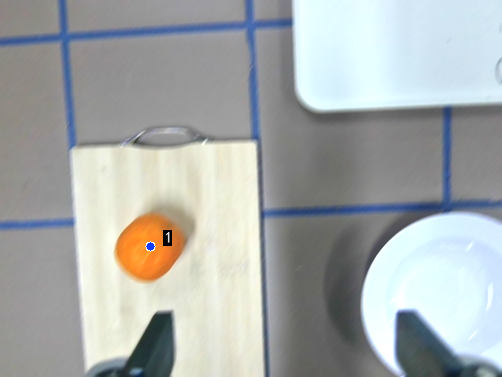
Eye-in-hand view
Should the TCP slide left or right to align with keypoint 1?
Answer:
left
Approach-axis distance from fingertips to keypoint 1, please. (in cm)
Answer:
approx. 25.6 cm
